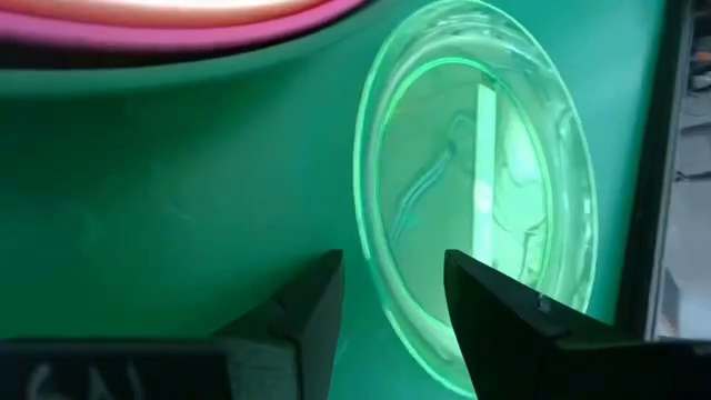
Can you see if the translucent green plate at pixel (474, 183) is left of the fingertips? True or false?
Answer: False.
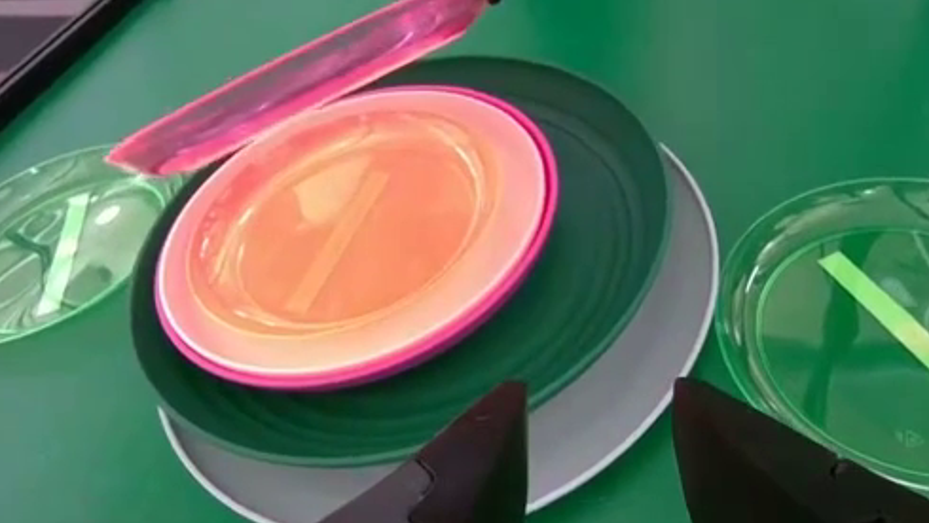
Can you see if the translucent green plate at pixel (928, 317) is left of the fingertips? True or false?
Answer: False.
